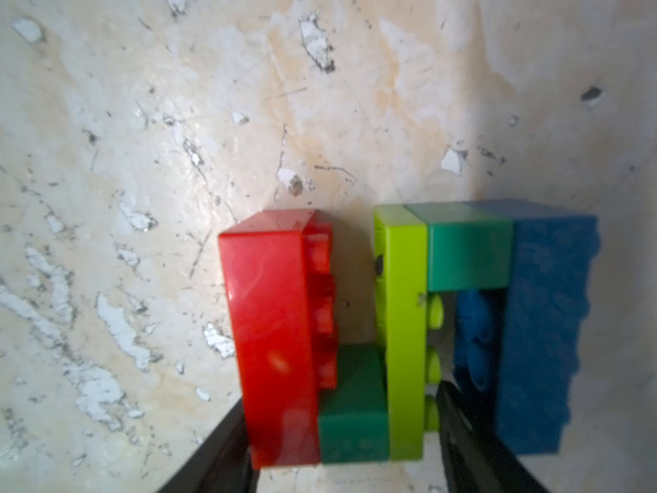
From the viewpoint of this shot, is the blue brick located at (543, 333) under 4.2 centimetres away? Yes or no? No
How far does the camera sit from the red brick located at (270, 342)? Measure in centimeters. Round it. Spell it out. Seven centimetres
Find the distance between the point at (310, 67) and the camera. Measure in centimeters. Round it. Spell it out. Eight centimetres
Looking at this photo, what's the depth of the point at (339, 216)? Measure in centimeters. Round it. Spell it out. Nine centimetres
